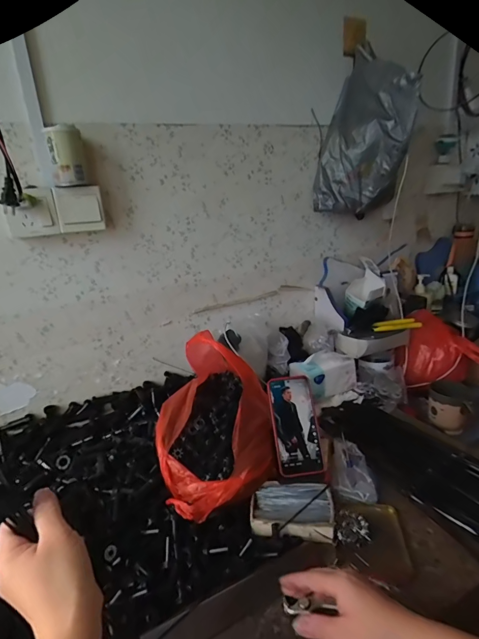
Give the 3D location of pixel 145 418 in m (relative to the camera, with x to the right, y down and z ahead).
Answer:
(-0.204, 0.216, 0.767)

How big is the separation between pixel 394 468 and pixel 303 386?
220 mm

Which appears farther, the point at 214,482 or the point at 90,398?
the point at 90,398

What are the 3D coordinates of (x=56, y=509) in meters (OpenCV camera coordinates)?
(-0.161, 0.167, 0.311)

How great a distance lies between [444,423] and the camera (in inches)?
32.94

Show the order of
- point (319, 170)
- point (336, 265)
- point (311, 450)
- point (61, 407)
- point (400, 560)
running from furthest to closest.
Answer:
point (336, 265)
point (319, 170)
point (61, 407)
point (311, 450)
point (400, 560)

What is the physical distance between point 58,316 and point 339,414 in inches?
25.96

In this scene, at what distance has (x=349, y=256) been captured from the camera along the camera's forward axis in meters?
1.109

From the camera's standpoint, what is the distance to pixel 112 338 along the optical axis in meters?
0.844

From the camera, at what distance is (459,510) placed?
1.773ft

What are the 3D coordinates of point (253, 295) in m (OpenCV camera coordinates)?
(0.039, -0.067, 0.981)

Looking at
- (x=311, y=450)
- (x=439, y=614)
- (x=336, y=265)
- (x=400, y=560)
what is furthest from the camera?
(x=336, y=265)

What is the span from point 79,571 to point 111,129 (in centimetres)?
74.9

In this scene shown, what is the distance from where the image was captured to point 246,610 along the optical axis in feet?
1.501

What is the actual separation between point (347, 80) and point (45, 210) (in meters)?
0.842

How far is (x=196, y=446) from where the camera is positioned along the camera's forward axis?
61.4 centimetres

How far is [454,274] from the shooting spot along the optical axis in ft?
4.060

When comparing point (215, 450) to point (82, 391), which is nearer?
point (215, 450)

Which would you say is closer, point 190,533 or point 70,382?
point 190,533

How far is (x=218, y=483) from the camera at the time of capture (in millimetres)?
553

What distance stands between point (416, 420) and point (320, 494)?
1.155 feet

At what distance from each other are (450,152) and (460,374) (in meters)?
0.673

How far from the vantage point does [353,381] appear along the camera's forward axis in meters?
0.904
